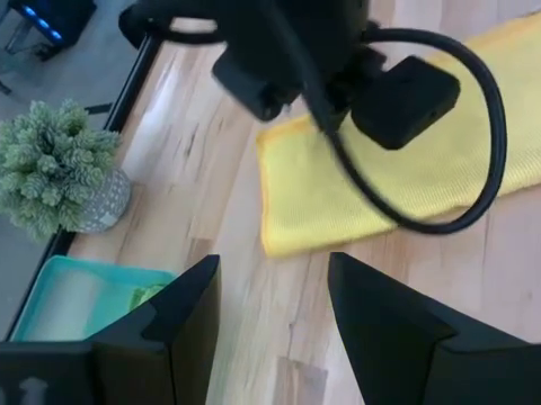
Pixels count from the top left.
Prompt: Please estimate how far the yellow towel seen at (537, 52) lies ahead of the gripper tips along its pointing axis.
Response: approx. 20.4 centimeters

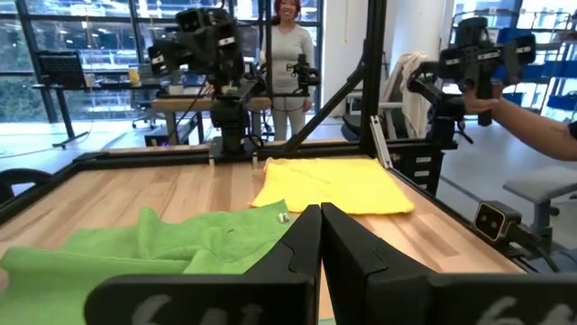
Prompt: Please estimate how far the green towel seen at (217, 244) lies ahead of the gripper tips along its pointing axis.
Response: approx. 24.6 centimeters

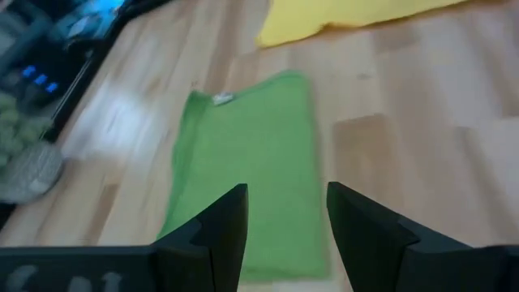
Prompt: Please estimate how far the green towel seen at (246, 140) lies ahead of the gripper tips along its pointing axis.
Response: approx. 16.7 centimeters

